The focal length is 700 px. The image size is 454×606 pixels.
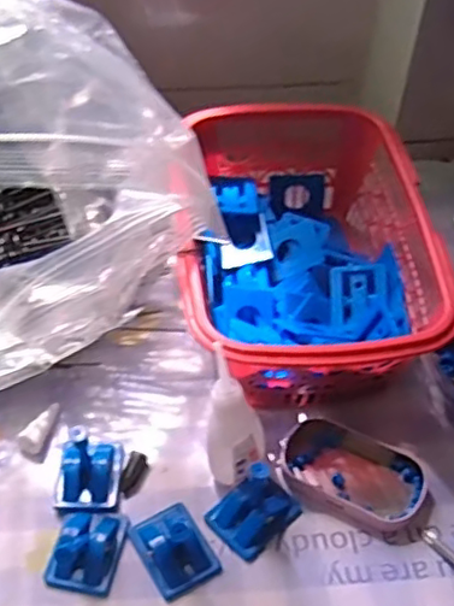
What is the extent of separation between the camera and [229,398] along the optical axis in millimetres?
350

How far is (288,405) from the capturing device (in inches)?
16.25

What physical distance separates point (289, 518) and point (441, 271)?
0.527ft

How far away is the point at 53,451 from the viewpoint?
1.307ft

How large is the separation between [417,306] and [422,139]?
20.2 cm

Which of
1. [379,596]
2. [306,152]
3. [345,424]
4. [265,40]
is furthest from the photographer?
[265,40]

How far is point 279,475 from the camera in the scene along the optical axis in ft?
1.275

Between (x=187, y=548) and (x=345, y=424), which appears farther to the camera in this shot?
(x=345, y=424)

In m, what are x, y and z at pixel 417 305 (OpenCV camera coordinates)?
(0.111, 0.003, 0.415)

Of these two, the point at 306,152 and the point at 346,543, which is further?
the point at 306,152

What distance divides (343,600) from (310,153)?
30.8 cm

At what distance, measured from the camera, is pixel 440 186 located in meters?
0.554

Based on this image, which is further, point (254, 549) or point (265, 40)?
point (265, 40)

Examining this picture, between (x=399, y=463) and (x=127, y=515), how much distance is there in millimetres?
155

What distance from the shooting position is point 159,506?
0.376 meters

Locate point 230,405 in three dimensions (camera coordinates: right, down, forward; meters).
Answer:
(0.002, 0.052, 0.351)

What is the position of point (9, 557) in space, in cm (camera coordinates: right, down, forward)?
(-11.4, 13.3, 35.3)

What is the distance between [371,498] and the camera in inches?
14.96

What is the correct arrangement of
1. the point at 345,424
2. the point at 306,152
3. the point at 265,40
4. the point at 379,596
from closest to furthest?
the point at 379,596 < the point at 345,424 < the point at 306,152 < the point at 265,40

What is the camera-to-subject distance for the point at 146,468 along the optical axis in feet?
1.283

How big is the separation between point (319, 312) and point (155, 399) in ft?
0.380

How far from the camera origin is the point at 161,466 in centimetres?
39.4

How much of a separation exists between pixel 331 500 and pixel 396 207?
0.193 metres
